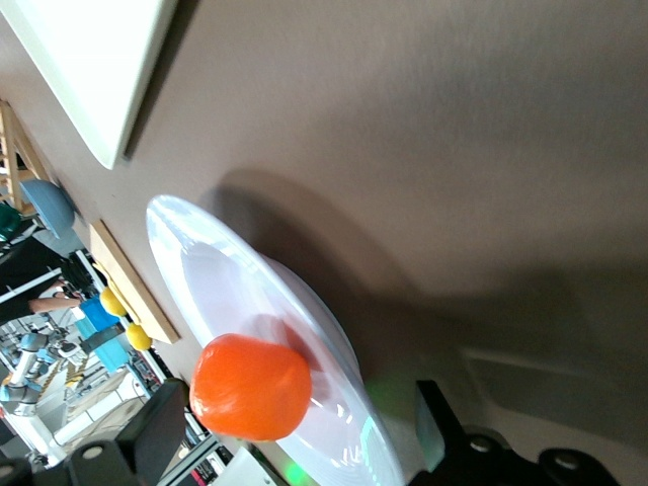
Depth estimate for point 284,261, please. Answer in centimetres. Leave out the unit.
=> 21.6
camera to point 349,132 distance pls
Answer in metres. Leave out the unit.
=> 0.131
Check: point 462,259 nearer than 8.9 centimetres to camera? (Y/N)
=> N
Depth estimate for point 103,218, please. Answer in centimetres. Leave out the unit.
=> 60.3
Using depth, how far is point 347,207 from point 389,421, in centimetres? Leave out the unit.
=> 13.7
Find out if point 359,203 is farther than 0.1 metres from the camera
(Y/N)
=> Y
